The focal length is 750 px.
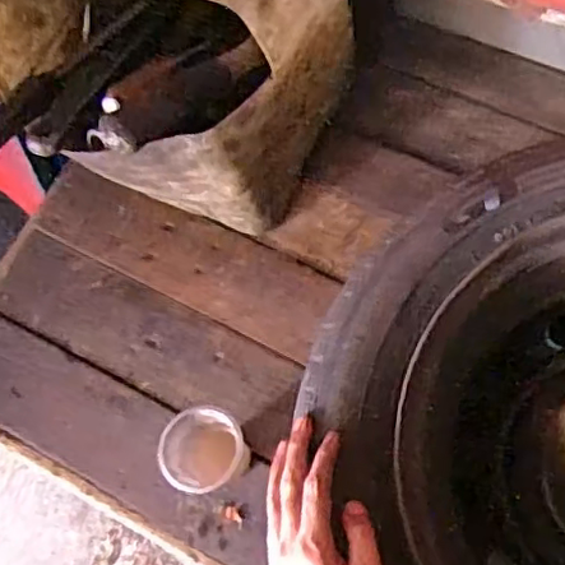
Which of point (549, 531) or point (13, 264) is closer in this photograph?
point (549, 531)

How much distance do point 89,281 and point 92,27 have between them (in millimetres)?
255

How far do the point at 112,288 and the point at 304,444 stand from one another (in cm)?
35.3

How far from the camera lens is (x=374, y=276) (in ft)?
1.926

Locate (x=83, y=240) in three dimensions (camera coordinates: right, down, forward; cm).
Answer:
(-20.9, -4.5, 84.0)

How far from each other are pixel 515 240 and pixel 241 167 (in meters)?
0.251

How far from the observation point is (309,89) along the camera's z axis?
720 mm

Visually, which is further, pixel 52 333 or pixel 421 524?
pixel 52 333

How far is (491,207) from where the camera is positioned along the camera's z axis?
58.5cm

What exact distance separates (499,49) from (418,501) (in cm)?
53.2

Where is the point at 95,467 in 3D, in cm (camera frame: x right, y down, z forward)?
(-17.8, 17.8, 75.4)

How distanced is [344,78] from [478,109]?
0.150m

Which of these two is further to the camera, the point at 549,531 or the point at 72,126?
the point at 72,126

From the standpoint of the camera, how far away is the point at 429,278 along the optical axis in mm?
579

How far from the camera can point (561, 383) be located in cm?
63.4

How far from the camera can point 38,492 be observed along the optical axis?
1.519 metres

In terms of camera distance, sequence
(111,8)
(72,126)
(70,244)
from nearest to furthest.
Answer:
(72,126), (111,8), (70,244)

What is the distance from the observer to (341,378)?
0.567m

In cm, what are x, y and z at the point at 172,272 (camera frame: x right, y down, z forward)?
(-11.3, -1.1, 81.5)

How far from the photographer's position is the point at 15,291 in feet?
2.728

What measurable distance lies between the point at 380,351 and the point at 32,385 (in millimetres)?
394

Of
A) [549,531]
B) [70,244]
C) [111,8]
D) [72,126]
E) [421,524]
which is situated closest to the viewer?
[421,524]

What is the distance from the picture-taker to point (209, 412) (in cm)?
66.0
